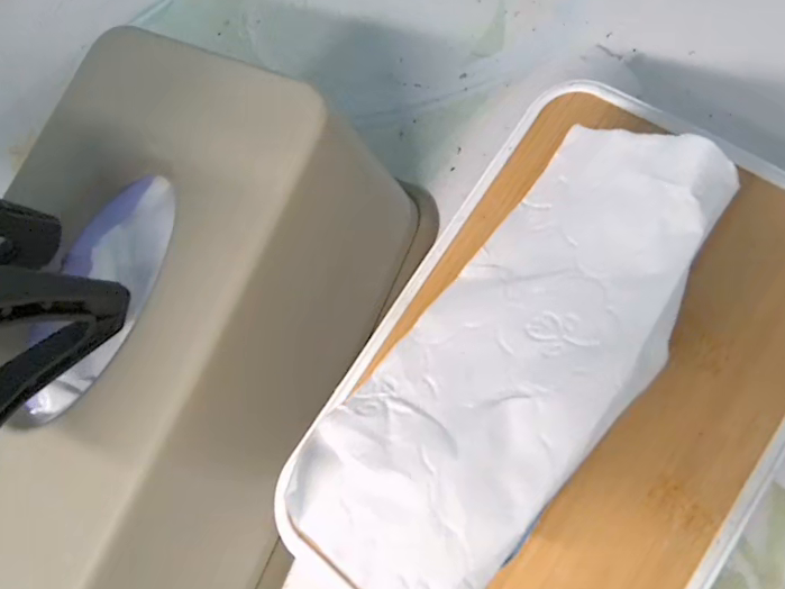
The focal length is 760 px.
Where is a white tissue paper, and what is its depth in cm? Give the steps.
Location: (436, 462)
Edges: (344, 575), (699, 137)
Apparent span = √((699 - 344)² + (575 - 137)²) = 564 px
Physical span ≈ 13.7 cm
Distance = focal length · physical span / apparent span = 760 · 13.7 / 564 = 18.5 cm
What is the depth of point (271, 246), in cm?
23.7
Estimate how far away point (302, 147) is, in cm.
24.0
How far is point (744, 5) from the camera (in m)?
0.33
